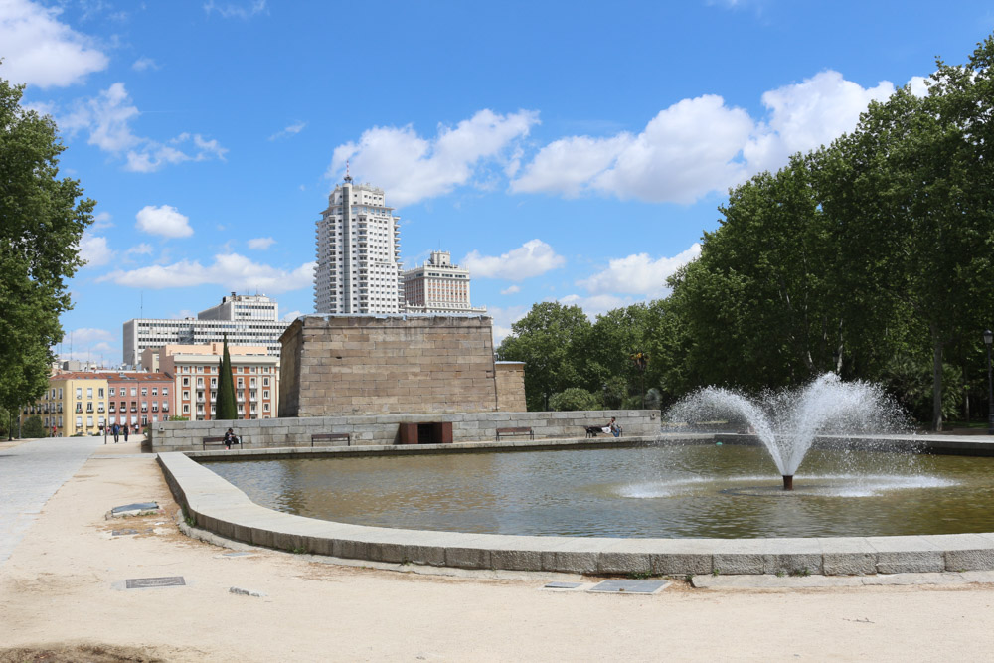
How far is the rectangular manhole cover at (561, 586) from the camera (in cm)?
714.8
